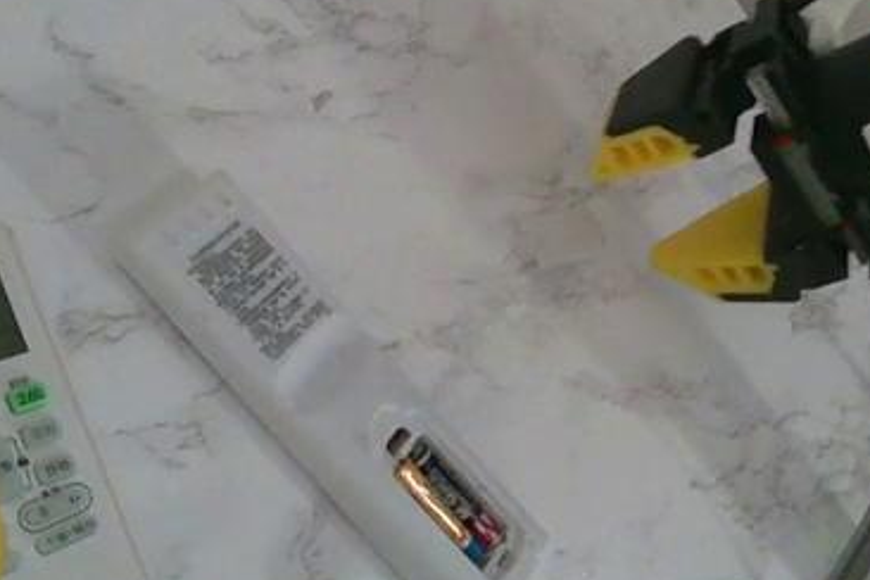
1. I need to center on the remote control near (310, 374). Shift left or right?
left
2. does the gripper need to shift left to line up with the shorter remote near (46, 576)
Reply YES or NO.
YES
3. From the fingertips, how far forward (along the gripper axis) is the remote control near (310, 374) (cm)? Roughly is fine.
17 centimeters
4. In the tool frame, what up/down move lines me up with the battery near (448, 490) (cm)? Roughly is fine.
down 16 centimeters
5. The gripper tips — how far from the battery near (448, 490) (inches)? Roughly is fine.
9 inches
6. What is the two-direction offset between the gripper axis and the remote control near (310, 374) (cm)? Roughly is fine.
left 5 centimeters; down 12 centimeters
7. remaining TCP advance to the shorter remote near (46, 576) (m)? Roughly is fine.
0.09 meters
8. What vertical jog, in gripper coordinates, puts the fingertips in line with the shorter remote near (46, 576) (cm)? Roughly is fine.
down 12 centimeters
